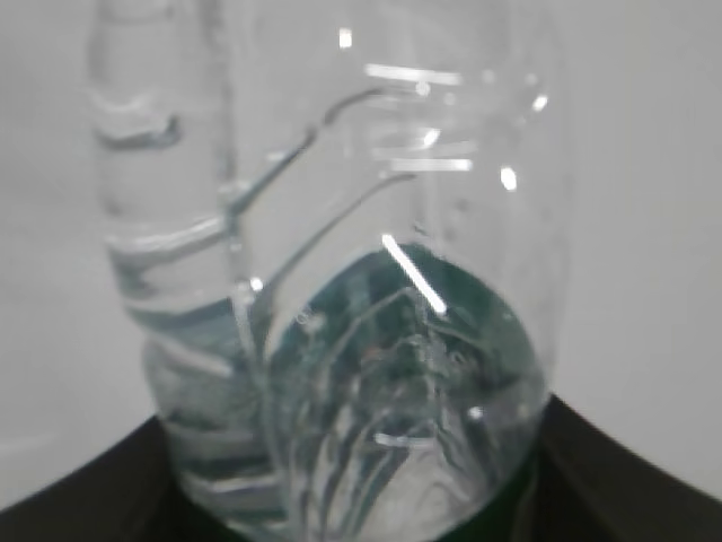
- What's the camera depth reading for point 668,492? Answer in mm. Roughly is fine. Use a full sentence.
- Point 668,492 has a depth from the camera of 68 millimeters.
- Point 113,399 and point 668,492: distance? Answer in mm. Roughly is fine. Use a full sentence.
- The straight-line distance between point 113,399 and point 668,492 is 219 millimeters.
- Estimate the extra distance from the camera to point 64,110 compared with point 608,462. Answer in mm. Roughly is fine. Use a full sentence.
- Point 64,110 sits deeper in the scene than point 608,462, by 133 millimeters.
